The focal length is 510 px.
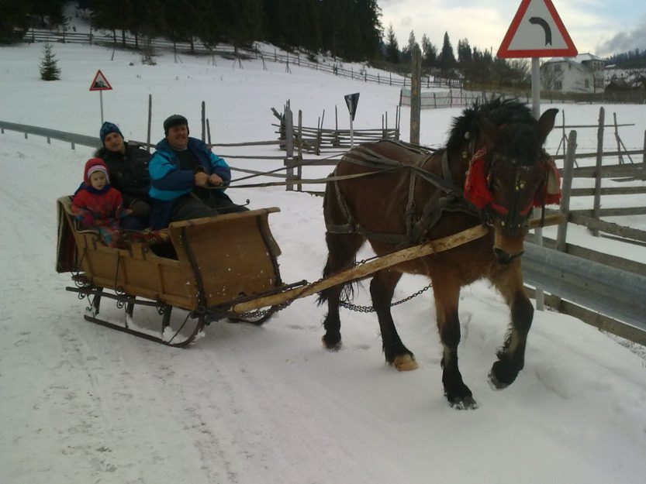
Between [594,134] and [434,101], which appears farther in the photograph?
[434,101]

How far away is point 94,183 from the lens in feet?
15.6

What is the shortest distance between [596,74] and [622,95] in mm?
25105

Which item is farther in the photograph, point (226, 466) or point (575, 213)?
point (575, 213)

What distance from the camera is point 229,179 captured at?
4977 mm

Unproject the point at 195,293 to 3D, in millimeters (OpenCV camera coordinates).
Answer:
(-1036, 423, 4164)

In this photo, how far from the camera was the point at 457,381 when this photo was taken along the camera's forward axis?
10.6 ft

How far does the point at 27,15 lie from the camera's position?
44.0 m

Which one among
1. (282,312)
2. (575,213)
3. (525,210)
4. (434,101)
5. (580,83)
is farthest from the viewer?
(580,83)

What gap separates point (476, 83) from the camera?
50.8 metres

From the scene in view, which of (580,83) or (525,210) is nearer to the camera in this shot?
(525,210)

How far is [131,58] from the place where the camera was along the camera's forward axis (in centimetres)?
4156

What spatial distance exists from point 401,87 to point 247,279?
155 feet

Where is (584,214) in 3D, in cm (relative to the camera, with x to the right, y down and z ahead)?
(472, -50, 923)

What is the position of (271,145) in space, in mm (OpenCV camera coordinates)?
(-2227, -4185, 22250)

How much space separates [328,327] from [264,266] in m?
0.81

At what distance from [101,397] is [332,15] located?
6837 centimetres

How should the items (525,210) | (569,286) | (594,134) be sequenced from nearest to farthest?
(525,210) → (569,286) → (594,134)

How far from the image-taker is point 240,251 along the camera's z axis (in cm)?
452

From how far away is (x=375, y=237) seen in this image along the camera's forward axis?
3.88 metres

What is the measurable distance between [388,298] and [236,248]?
1.41 m

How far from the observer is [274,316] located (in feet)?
16.9

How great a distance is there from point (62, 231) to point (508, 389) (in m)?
4.35
